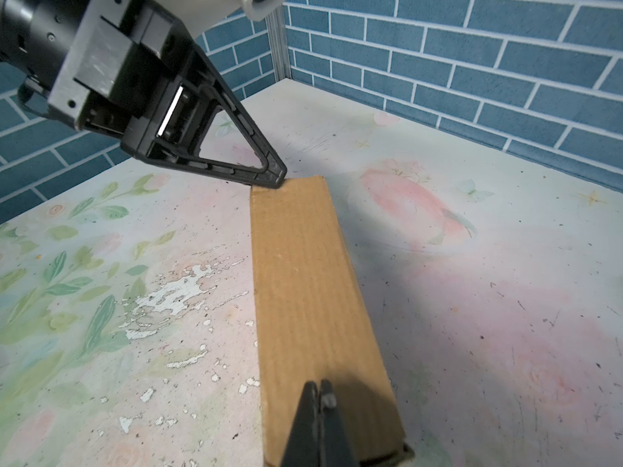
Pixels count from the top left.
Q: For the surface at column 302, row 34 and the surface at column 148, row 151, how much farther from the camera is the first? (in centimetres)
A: about 49.6 cm
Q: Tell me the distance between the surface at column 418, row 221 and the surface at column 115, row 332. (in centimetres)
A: about 38.6 cm
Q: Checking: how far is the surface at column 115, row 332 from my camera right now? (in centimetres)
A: about 29.1 cm
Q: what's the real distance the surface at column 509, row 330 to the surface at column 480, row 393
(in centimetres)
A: about 7.1 cm
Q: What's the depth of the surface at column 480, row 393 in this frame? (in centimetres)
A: about 22.5 cm
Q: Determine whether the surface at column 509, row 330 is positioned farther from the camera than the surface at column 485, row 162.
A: no
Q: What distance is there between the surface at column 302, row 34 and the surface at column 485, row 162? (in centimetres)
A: about 49.9 cm
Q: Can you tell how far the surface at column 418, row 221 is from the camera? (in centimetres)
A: about 35.5 cm
